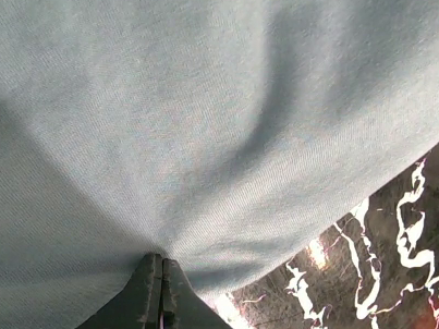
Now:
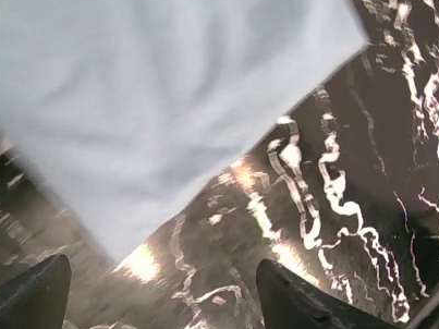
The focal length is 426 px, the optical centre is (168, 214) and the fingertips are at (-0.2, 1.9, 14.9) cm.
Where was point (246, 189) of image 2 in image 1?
[290, 262]
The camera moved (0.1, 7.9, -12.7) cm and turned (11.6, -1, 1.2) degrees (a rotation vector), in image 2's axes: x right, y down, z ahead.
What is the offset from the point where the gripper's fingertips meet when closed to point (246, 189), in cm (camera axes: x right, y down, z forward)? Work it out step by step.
Match in image 1: (290, 262)
Lens distortion: small
Without the rotation = (290, 262) rotated by (-11.6, 1, -1.2) degrees = (306, 350)
Parallax in y = 350 − 189 = 161 px
Pixels from centre = 350 − 214 = 136 px
Depth = (focal length × move down − pixels from centre × move ahead) / parallax = (426 × 7.9 − 136 × (-12.7)) / 161 = (3365.4 − (-1727.2)) / 161 = 5092.6 / 161 = 31.6 cm
Right of the camera = (x − centre x) × depth / focal length = (246 − 168) × 31.6 / 426 = 5.8 cm
Down from the camera = (y − centre y) × depth / focal length = (189 − 214) × 31.6 / 426 = -1.9 cm
From the fingertips = (right, down, depth) − fingertips = (5.8, -1.9, 31.6) − (-0.2, 1.9, 14.9) = (6.0, -3.8, 16.7) cm
Between the fingers? no
